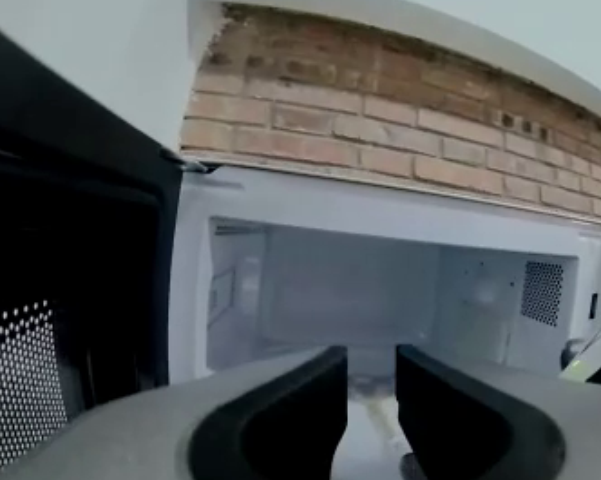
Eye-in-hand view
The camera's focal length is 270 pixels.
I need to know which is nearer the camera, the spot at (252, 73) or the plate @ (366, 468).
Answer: Between the plate @ (366, 468) and the spot at (252, 73), the nearer to the camera turns out to be the plate @ (366, 468).
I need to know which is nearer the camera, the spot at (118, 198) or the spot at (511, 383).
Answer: Between the spot at (511, 383) and the spot at (118, 198), the nearer to the camera turns out to be the spot at (511, 383).
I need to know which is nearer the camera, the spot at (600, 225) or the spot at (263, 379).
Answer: Between the spot at (263, 379) and the spot at (600, 225), the nearer to the camera turns out to be the spot at (263, 379).
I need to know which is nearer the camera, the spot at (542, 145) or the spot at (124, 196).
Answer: Between the spot at (124, 196) and the spot at (542, 145), the nearer to the camera turns out to be the spot at (124, 196).
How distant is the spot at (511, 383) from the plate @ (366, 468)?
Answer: The estimated distance from the spot at (511, 383) to the plate @ (366, 468) is 0.176 m.
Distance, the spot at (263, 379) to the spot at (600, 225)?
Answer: The actual distance between the spot at (263, 379) and the spot at (600, 225) is close to 0.273 m.
